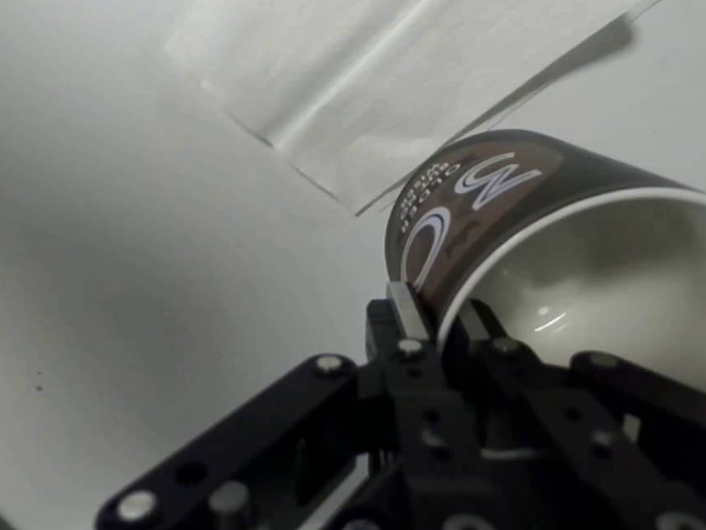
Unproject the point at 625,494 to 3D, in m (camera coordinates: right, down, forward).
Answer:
(0.037, 0.031, 0.080)

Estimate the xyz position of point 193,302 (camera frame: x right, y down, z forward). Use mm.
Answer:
(-121, 28, 421)

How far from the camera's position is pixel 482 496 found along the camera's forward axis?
7.9 cm

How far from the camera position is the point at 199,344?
0.445 m

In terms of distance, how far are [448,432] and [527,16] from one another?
280 millimetres

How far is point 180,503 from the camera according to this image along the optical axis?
8.2 centimetres

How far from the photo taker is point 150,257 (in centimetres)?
39.6

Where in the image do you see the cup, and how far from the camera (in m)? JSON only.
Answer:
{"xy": [554, 168], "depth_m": 0.159}

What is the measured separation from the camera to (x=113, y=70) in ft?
1.056

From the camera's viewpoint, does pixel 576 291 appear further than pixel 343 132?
No

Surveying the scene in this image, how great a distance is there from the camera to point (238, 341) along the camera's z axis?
445mm

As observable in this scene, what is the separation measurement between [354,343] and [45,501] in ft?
1.213

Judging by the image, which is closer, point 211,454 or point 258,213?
point 211,454

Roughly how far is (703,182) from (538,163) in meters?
0.281

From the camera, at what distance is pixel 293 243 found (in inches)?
15.59

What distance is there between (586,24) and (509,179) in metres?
0.193

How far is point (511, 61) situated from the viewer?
0.323 metres

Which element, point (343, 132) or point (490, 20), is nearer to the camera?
point (490, 20)
